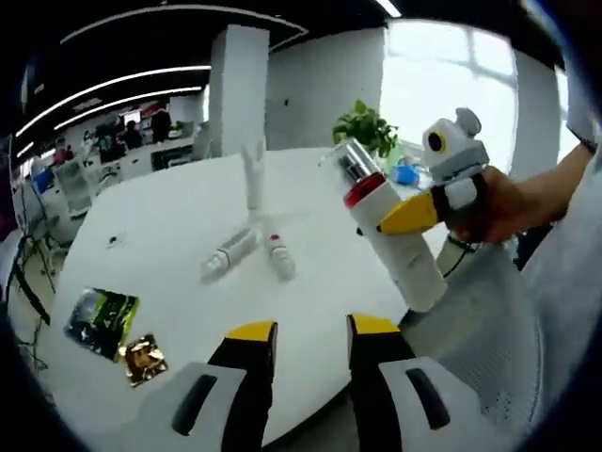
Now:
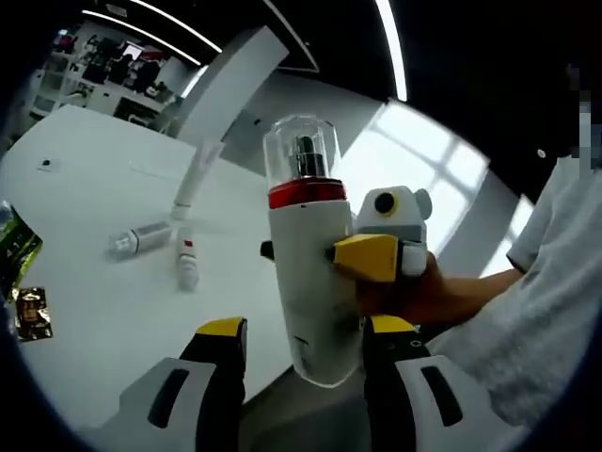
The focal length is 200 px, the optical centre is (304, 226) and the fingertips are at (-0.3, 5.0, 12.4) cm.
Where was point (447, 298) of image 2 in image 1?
[528, 203]
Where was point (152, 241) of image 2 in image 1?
[241, 249]
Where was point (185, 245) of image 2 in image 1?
[272, 239]
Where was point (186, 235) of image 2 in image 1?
[271, 231]
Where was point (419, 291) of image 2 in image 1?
[494, 207]
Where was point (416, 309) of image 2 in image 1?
[501, 223]
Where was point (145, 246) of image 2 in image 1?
[235, 256]
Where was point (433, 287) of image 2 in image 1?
[508, 199]
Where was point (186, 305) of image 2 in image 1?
[291, 291]
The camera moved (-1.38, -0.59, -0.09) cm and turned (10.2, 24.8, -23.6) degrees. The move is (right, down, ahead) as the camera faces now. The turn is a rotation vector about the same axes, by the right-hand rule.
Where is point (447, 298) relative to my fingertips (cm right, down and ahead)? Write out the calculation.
Same point in image 1: (528, 203)
Lens distortion: too large to triangulate
Depth by eye: about 17.6 cm
Right of the camera: about 16.4 cm
Down from the camera: about 8.2 cm
From the fingertips = (right, down, depth) - fingertips = (16.4, 8.2, 17.6) - (-0.3, 5.0, 12.4) = (16.7, 3.2, 5.2) cm
Between the fingers? no
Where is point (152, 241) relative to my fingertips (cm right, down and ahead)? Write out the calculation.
Same point in image 1: (241, 249)
Lens distortion: too large to triangulate
Depth by eye: about 24.5 cm
Right of the camera: about -23.7 cm
Down from the camera: about 2.4 cm
From the fingertips = (right, down, depth) - fingertips = (-23.7, 2.4, 24.5) - (-0.3, 5.0, 12.4) = (-23.4, -2.6, 12.1) cm
Between the fingers? no
